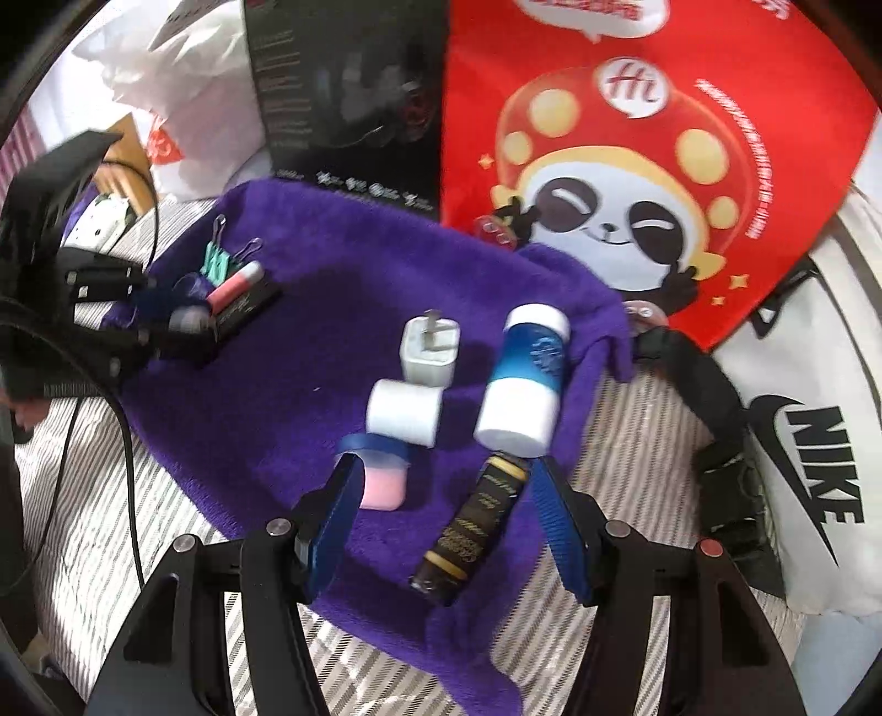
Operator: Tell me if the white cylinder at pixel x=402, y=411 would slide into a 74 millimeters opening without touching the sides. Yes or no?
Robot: Yes.
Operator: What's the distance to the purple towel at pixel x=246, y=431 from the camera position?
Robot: 167 millimeters.
